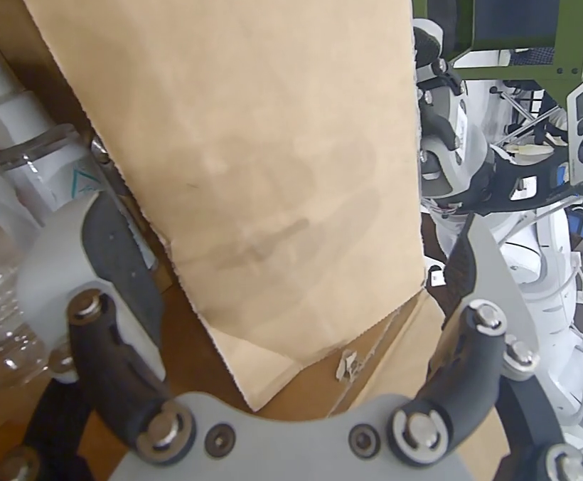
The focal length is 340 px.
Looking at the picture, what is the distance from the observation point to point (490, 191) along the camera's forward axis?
0.800 feet

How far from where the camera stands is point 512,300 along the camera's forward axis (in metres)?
0.091

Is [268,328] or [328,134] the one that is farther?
[268,328]

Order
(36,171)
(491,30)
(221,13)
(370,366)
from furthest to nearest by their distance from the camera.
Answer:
(491,30), (370,366), (36,171), (221,13)

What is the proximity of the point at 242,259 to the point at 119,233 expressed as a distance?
4.7 cm

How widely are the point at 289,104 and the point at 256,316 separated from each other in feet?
0.295

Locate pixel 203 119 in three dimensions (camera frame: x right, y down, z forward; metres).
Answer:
(-0.028, -0.038, 0.104)

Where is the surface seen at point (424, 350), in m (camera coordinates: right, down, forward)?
(0.075, 0.062, 0.197)

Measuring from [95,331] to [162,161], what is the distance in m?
0.054

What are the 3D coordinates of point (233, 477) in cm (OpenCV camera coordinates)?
(-0.9, 3.8, 5.8)

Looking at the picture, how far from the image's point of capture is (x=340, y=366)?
0.592ft

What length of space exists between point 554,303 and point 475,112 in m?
2.772

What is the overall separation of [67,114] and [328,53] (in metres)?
0.145

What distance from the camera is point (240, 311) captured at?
147 millimetres

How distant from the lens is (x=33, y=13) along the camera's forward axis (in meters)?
0.076

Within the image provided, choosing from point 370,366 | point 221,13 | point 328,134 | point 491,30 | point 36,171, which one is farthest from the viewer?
point 491,30

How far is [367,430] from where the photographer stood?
0.209ft

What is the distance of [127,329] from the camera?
0.269 feet

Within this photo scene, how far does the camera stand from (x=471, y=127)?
225mm

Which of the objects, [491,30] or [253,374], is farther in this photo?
[491,30]

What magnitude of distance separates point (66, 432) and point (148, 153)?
74 millimetres

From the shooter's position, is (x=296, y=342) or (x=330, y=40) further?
(x=296, y=342)

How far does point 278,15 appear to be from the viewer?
97 mm
